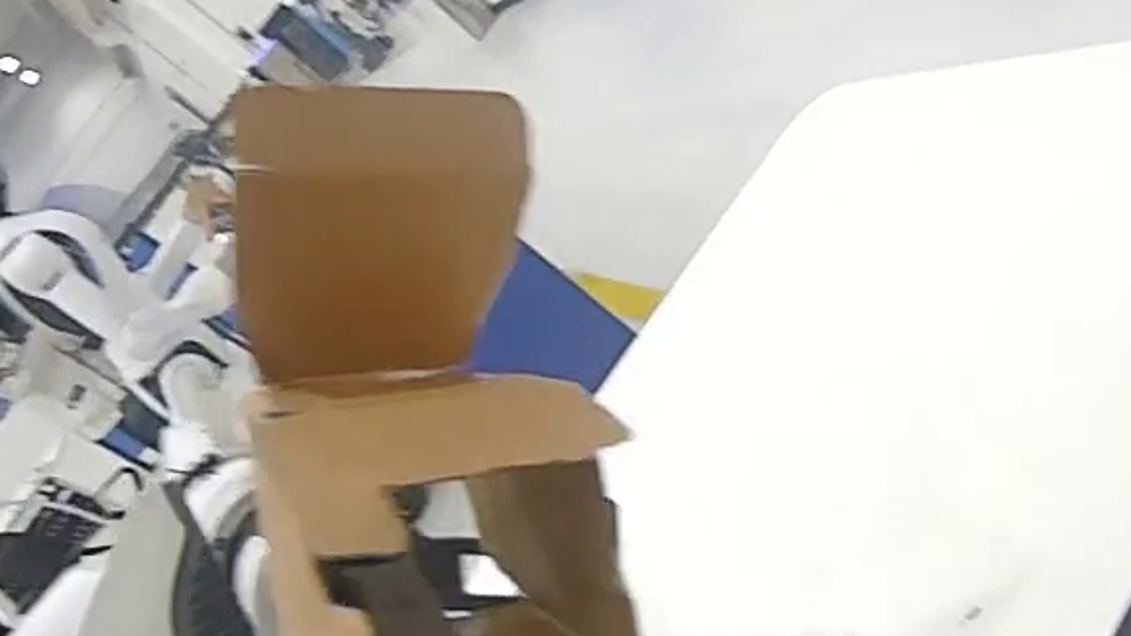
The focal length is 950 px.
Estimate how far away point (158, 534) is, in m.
0.11
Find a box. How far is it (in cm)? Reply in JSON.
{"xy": [364, 267], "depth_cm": 22.3}
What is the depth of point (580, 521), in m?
0.26
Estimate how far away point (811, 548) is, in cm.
55.0
